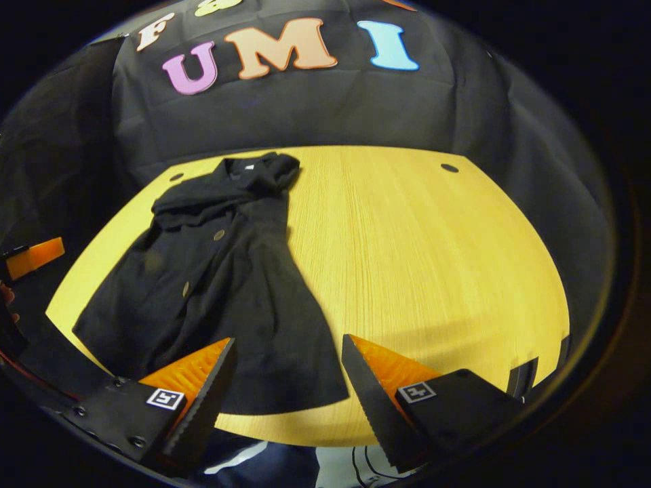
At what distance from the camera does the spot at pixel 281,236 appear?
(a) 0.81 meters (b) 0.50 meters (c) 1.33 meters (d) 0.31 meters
d
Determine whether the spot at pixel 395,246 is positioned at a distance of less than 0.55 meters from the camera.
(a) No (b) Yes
b
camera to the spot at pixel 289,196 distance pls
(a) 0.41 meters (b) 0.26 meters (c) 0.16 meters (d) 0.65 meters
a
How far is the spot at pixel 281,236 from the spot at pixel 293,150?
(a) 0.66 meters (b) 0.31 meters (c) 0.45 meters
c
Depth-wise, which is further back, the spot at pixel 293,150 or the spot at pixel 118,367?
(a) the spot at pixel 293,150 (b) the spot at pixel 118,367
a
